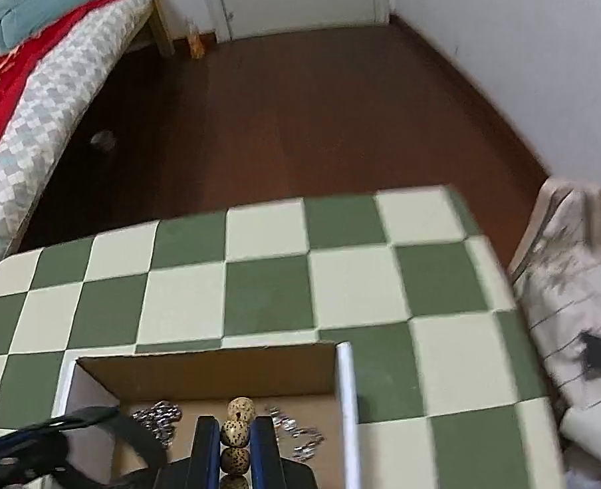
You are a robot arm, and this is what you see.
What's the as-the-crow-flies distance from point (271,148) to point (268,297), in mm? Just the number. 972
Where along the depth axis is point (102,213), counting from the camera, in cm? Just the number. 112.5
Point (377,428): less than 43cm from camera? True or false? True
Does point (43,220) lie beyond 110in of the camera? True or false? False
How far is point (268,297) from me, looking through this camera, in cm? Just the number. 33.5
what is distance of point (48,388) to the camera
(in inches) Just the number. 11.3
